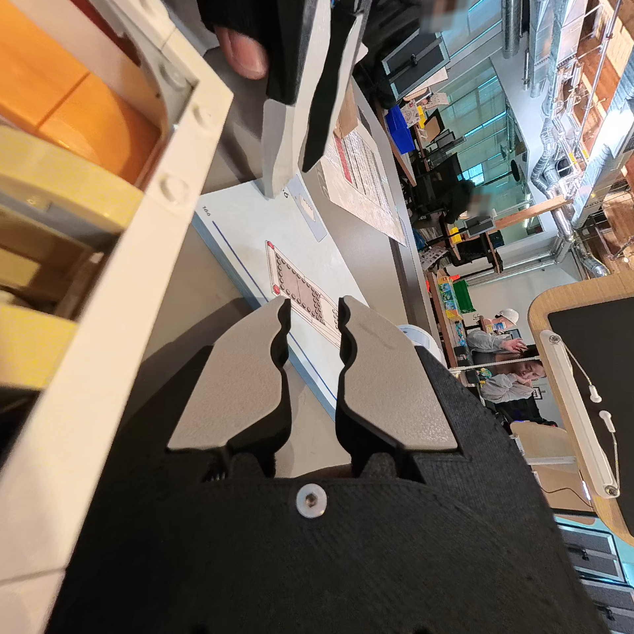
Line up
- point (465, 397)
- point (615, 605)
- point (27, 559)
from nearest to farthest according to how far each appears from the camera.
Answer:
point (27, 559) → point (465, 397) → point (615, 605)

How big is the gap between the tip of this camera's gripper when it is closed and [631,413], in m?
0.469

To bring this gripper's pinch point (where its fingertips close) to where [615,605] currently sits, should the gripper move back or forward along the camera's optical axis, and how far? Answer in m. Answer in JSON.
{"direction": "forward", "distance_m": 1.418}

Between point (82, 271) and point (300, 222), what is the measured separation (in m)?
0.170

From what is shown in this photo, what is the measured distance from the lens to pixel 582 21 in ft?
12.834

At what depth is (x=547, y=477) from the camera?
1.395 metres

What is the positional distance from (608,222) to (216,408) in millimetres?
7548

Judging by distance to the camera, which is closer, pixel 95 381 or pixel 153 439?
pixel 95 381

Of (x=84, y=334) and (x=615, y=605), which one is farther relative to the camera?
(x=615, y=605)

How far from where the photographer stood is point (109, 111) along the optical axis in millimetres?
62

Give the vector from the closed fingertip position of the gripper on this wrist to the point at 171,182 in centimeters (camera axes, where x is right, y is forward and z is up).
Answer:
(-2.5, -9.7, 1.6)

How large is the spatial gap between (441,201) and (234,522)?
4.140 metres

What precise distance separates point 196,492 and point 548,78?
26.112ft

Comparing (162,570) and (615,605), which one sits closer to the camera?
(162,570)

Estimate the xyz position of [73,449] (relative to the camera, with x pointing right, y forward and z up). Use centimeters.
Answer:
(-3.3, 3.6, -1.8)

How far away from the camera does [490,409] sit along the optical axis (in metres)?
1.730

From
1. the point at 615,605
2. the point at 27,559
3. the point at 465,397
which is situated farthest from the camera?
the point at 615,605

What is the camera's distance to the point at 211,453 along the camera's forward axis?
6.2cm

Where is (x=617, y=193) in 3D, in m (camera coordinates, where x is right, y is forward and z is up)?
(5.253, 4.647, 2.155)

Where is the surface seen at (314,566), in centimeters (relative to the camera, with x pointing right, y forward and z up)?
(0.0, 4.2, -4.0)

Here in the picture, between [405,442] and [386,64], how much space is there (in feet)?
7.121

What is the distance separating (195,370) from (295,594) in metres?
0.062

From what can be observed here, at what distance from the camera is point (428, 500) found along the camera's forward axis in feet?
0.163

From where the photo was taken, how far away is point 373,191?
415 millimetres

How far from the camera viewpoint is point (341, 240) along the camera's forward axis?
274mm

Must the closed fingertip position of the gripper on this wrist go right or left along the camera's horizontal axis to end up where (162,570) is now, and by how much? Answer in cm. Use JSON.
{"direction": "left", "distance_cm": 2.3}

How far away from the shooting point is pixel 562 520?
5.816 feet
